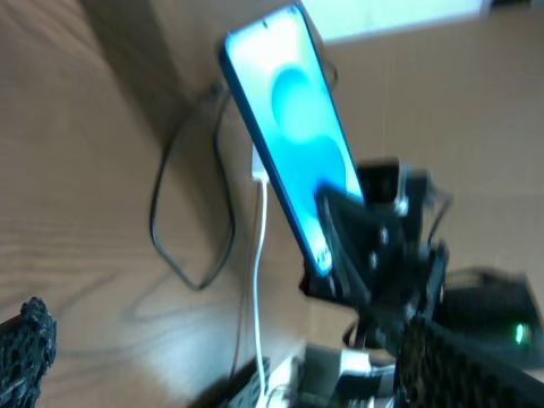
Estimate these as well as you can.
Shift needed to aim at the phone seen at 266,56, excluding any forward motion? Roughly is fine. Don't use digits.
Right two centimetres, then up six centimetres

